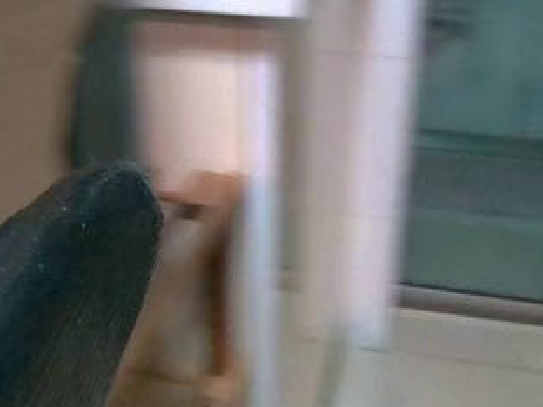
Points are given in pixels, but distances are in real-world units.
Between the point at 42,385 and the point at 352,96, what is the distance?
84.7 centimetres

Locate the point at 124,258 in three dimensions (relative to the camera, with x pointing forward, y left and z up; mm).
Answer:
(91, 18, -7)

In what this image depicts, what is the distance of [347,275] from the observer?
1086 mm

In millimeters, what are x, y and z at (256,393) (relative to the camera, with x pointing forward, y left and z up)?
(715, 13, -184)

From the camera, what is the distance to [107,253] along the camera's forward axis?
84mm

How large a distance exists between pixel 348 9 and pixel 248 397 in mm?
434

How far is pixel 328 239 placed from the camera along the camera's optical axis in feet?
2.916

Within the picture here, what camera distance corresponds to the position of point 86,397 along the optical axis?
0.268 ft

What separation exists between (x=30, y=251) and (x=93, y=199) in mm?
13

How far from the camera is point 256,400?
721 millimetres

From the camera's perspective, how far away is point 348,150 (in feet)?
3.039

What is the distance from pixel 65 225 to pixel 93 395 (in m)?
0.020

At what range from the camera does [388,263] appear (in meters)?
1.128

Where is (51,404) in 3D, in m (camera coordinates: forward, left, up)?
(0.072, 0.021, -0.019)

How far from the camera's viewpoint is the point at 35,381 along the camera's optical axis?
0.068 metres

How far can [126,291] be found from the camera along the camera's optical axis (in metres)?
0.093
